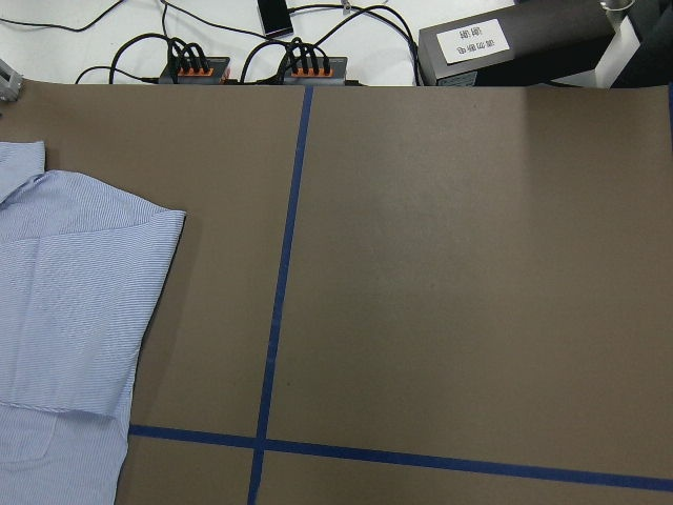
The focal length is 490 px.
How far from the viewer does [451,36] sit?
2.035 feet

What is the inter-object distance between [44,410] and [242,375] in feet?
0.670

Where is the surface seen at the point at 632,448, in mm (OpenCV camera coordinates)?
(260, 175, 428)

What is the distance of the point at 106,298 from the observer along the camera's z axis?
0.526m

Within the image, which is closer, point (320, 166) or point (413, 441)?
point (413, 441)

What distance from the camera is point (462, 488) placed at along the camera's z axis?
432mm

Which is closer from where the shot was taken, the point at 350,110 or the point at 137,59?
the point at 350,110

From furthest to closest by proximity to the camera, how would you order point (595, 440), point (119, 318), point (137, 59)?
point (137, 59), point (119, 318), point (595, 440)

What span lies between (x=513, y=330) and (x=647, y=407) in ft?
0.429

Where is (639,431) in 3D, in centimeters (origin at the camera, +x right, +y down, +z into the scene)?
(26.9, 16.1, 43.1)

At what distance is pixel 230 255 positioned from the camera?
525 mm

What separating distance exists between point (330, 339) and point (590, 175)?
320 mm

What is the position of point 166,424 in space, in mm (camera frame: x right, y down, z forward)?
(-168, 171, 478)

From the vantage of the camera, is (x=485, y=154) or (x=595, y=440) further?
(x=485, y=154)

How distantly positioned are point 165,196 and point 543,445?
465 mm

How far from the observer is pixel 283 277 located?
511mm

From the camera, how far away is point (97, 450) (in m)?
0.473

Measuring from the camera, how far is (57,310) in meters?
0.527

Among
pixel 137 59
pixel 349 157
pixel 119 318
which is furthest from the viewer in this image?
pixel 137 59

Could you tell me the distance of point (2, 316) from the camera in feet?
1.740

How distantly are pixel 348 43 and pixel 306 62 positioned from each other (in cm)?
9.6

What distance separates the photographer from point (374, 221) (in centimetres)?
51.9

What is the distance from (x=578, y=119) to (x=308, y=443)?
1.447ft
